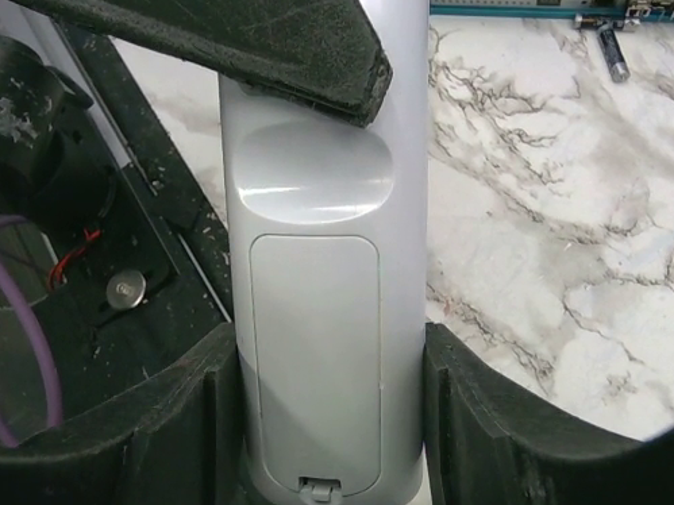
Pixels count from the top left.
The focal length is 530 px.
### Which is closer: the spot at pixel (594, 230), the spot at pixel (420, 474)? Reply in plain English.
Comparing how far the spot at pixel (594, 230) and the spot at pixel (420, 474) are from the camera, the nearer is the spot at pixel (420, 474).

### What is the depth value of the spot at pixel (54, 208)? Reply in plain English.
The distance from the camera to the spot at pixel (54, 208) is 0.362 m.

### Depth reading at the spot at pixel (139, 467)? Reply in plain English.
The spot at pixel (139, 467) is at a depth of 0.066 m.

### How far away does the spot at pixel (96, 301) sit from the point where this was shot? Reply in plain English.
The distance between the camera and the spot at pixel (96, 301) comes out to 0.376 m.

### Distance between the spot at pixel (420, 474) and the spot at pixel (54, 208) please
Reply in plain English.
The vector from the spot at pixel (420, 474) to the spot at pixel (54, 208) has a length of 0.326 m.

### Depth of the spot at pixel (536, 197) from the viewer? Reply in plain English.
Looking through the camera, the spot at pixel (536, 197) is about 0.337 m away.

